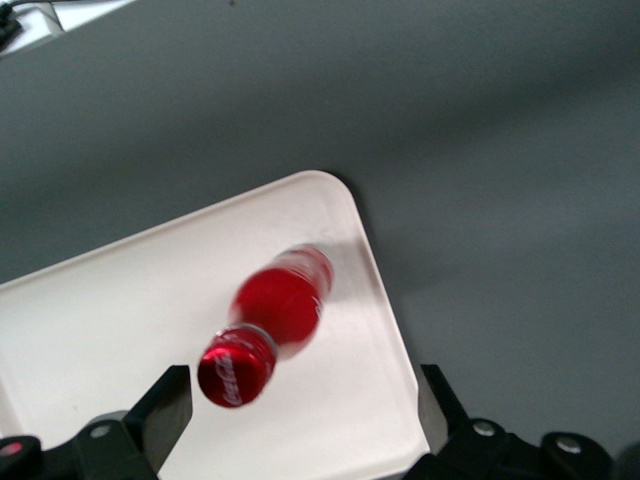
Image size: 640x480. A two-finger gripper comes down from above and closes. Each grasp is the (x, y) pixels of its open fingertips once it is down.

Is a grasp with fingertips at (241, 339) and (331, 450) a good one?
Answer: No

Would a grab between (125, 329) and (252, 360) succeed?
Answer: No

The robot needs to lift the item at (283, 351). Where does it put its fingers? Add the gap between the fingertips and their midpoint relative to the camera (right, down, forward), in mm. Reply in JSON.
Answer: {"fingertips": [[212, 300], [308, 357]], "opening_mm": 51, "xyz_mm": [-29, 40, 175]}

